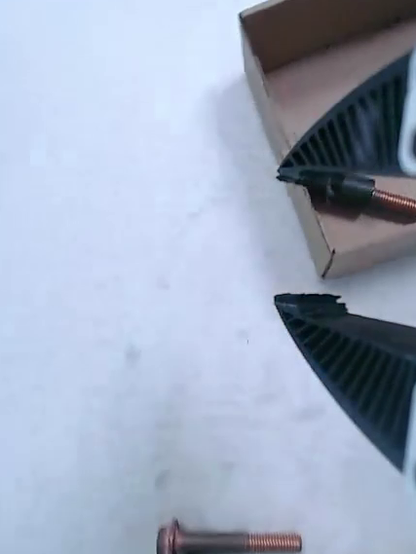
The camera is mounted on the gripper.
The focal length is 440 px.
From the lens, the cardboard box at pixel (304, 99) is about 27.0 cm away.
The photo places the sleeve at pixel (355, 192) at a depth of 24.3 cm.
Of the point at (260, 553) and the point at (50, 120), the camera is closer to the point at (260, 553).
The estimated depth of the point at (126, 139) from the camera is 28.1 cm.
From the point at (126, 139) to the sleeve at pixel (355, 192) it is 14.6 cm.
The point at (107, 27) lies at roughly 30.1 cm from the camera.
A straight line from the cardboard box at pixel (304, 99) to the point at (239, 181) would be 6.6 cm long.
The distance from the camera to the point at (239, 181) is 26.6 cm.
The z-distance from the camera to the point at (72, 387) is 25.4 cm.
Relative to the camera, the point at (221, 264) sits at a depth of 25.7 cm.
